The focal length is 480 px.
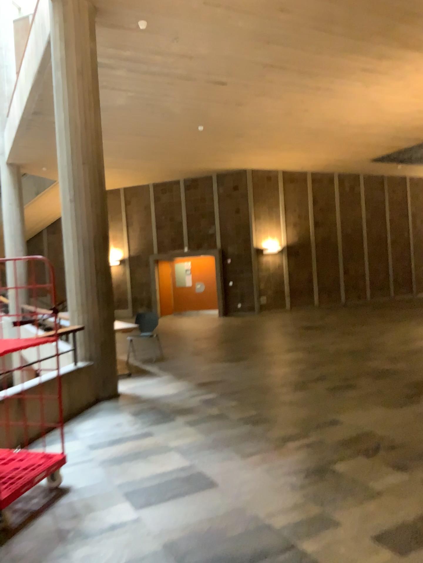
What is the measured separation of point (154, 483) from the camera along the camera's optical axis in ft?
10.8

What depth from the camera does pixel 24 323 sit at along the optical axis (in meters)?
3.50

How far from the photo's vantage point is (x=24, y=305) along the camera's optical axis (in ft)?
11.6

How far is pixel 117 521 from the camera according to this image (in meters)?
2.83

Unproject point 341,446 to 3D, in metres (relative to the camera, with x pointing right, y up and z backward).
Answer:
(1.03, -1.33, -3.78)

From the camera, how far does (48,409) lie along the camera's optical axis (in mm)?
3486

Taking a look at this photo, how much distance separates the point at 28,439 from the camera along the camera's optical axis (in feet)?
13.2

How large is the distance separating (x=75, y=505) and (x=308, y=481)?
5.04 ft

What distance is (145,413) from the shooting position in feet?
16.2

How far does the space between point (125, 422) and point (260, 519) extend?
222cm

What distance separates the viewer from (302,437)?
4.03 meters

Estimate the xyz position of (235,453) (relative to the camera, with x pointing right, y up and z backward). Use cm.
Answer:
(19, -138, -378)

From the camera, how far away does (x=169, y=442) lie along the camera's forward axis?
4105 mm

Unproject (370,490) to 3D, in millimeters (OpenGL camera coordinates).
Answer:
(1004, -1342, -3029)
